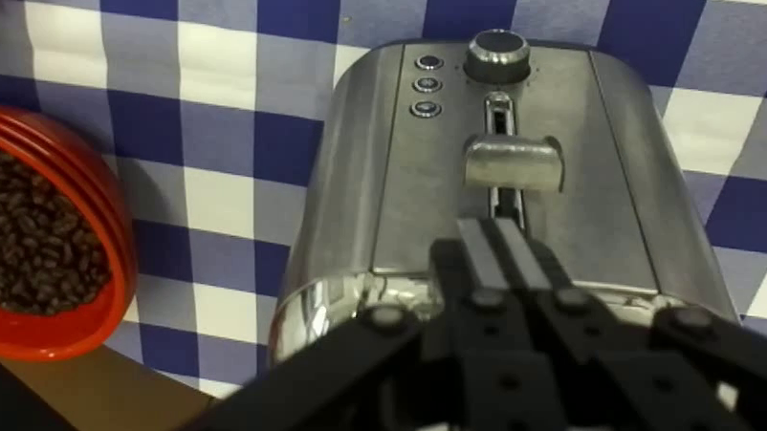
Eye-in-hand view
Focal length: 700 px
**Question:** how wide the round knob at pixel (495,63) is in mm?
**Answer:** 24mm

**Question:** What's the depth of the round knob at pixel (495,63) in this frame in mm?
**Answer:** 279mm

